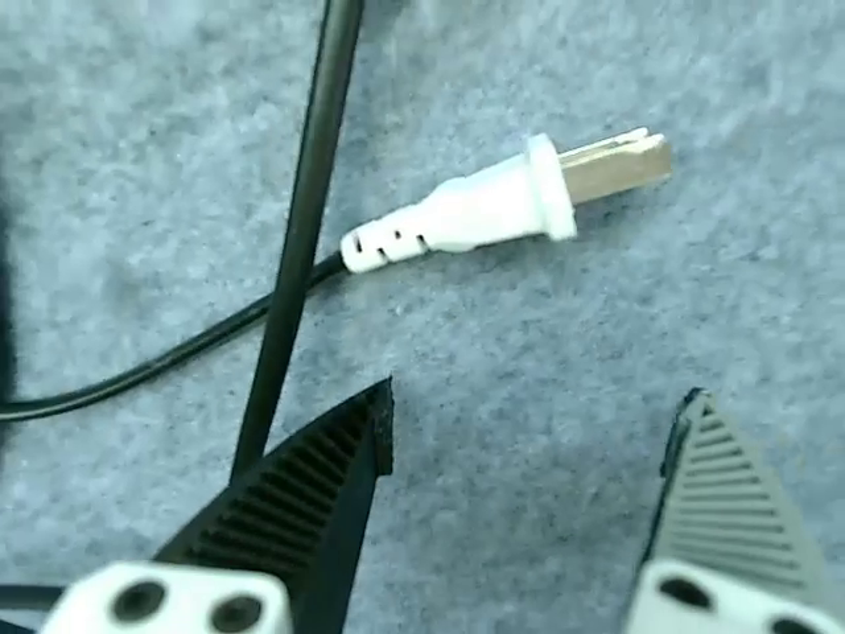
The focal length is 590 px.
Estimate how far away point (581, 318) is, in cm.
12.2
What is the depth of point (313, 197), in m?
0.092
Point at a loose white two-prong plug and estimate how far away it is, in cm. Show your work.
Position in the image: (508, 204)
Endpoints: (388, 213), (671, 167)
Size in pixels = √((671 - 388)² + (213 - 167)²) = 287 px
Physical size ≈ 4.4 cm
Depth = focal length × physical size / size in pixels = 590 × 4.4 / 287 = 9.0 cm
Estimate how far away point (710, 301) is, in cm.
12.1
